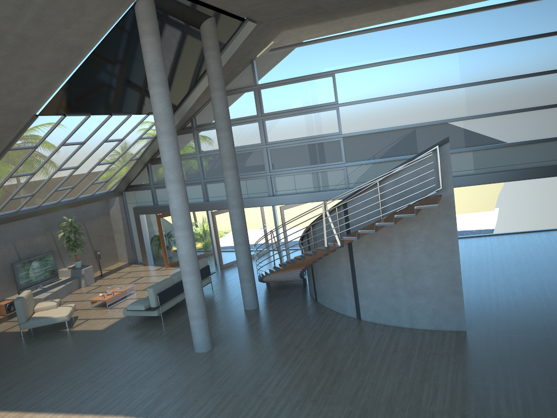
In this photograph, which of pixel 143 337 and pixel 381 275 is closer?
pixel 381 275

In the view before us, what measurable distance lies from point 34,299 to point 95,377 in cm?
651

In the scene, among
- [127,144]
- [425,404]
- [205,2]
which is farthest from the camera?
[127,144]

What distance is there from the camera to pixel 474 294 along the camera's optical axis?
35.5ft

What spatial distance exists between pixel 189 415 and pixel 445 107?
10505mm

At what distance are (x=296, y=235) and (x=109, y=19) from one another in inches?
341

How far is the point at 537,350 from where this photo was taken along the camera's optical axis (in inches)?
314

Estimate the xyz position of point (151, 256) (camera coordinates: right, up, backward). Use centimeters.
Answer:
(-486, -182, -1846)

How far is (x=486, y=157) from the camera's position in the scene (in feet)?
44.5

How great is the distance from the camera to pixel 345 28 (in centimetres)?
1502

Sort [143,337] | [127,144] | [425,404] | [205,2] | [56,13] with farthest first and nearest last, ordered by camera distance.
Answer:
[127,144] > [143,337] > [205,2] > [56,13] > [425,404]

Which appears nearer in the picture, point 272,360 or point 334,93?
point 272,360

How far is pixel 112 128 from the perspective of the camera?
13076mm

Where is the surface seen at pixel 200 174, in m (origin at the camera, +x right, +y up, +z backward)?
(-2.66, 1.18, -16.45)

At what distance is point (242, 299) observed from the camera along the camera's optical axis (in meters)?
12.0

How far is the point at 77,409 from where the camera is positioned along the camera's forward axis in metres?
8.21

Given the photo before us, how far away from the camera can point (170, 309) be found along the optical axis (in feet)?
42.0

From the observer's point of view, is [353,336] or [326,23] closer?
[353,336]

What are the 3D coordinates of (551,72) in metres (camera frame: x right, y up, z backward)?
(7.24, 3.63, -12.80)

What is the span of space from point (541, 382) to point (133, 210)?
14728 mm

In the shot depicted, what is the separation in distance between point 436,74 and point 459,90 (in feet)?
2.49

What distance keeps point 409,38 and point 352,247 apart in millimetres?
6880

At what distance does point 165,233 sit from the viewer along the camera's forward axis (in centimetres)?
1746
